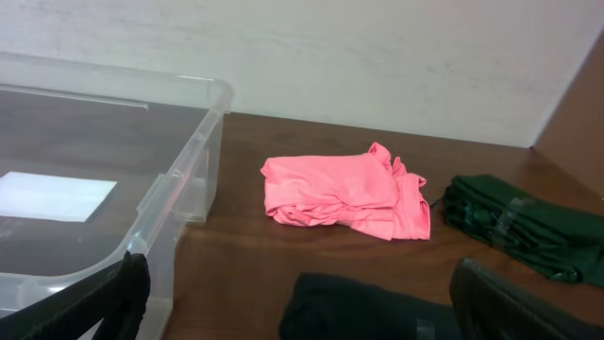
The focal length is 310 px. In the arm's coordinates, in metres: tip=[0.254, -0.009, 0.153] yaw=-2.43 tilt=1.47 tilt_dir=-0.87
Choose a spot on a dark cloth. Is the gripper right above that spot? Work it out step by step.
Dark cloth: pixel (341, 308)
Where the gripper would land: below the image
Offset right in the image ≈ 0.046 m
Offset up in the image ≈ 0.093 m
Image right, in the arm's axes = (cos(yaw), sin(yaw)) = (cos(-2.43), sin(-2.43)) = (-0.757, -0.653)
Image up, in the arm's axes = (-sin(yaw), cos(yaw)) = (0.653, -0.757)
Move = offset right * image right + offset up * image up = 0.046 * (-0.757, -0.653) + 0.093 * (0.653, -0.757) = (0.026, -0.100) m
Target = tip + move = (0.254, -0.009) + (0.026, -0.100) = (0.280, -0.109) m
Distance to move = sqrt(0.026^2 + (-0.100)^2) = 0.103 m
Lined up (within 0.02 m)? 0.103 >= 0.02, so no
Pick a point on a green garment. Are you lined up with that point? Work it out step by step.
Green garment: pixel (548, 234)
Where the gripper would land: below the image
Offset right in the image ≈ 0.281 m
Offset up in the image ≈ 0.187 m
Image right, in the arm's axes = (cos(yaw), sin(yaw)) = (cos(-2.43), sin(-2.43)) = (-0.757, -0.653)
Image up, in the arm's axes = (-sin(yaw), cos(yaw)) = (0.653, -0.757)
Move = offset right * image right + offset up * image up = 0.281 * (-0.757, -0.653) + 0.187 * (0.653, -0.757) = (-0.091, -0.325) m
Target = tip + move = (0.254, -0.009) + (-0.091, -0.325) = (0.163, -0.334) m
Distance to move = sqrt((-0.091)^2 + (-0.325)^2) = 0.337 m
Lined up (within 0.02 m)? 0.337 >= 0.02, so no
